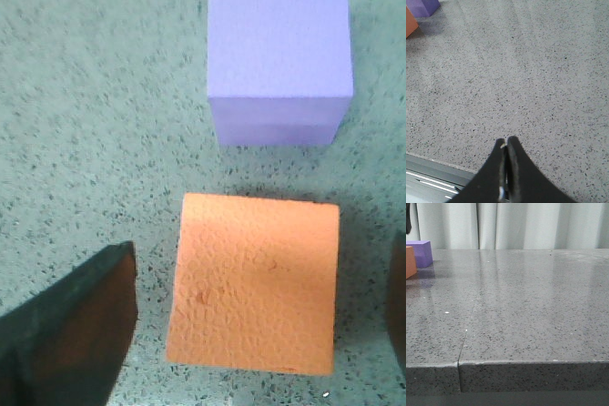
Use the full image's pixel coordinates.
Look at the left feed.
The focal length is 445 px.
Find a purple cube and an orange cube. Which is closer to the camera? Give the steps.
Purple cube: at (278, 55), depth ~ 18.8 cm
Orange cube: at (255, 282), depth ~ 16.0 cm
Depths: 16.0 < 18.8
Closer: orange cube
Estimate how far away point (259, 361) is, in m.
0.152
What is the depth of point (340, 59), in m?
0.187
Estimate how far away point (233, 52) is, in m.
0.188
